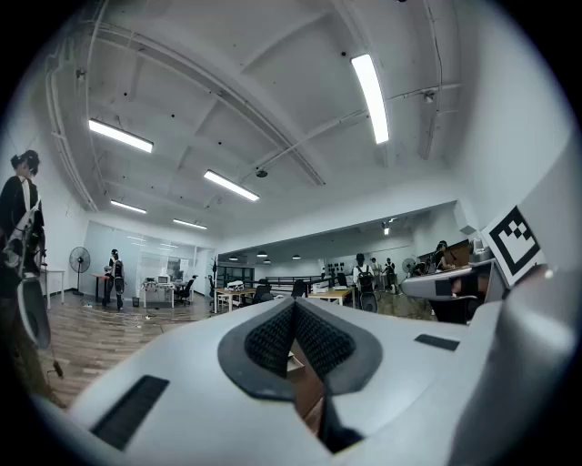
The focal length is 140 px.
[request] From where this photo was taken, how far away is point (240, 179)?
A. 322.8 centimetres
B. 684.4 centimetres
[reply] A. 322.8 centimetres
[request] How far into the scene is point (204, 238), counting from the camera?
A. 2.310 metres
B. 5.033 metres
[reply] B. 5.033 metres
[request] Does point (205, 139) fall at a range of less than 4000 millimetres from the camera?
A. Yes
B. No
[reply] A. Yes
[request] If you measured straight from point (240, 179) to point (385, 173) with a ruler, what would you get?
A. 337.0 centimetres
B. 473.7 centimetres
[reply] A. 337.0 centimetres
